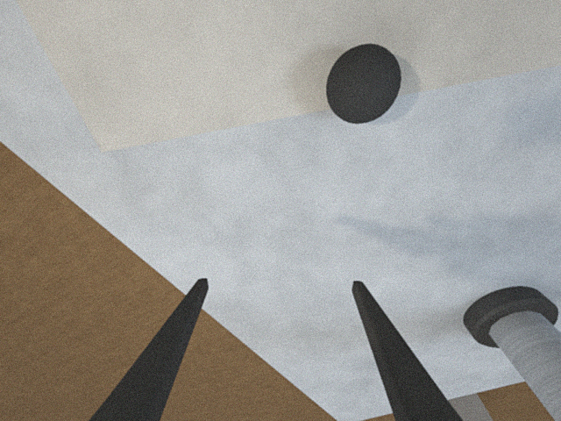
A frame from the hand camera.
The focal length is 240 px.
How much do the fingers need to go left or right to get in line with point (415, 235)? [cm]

right: 13.3

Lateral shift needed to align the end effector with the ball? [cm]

right: 4.5

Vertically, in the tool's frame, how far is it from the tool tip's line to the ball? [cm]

up: 8.6

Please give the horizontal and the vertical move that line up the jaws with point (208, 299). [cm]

left: 8.7, then down: 14.0

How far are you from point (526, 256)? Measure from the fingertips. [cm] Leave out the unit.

29.2

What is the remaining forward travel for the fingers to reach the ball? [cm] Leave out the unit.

6.3

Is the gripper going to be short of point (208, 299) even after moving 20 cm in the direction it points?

No.

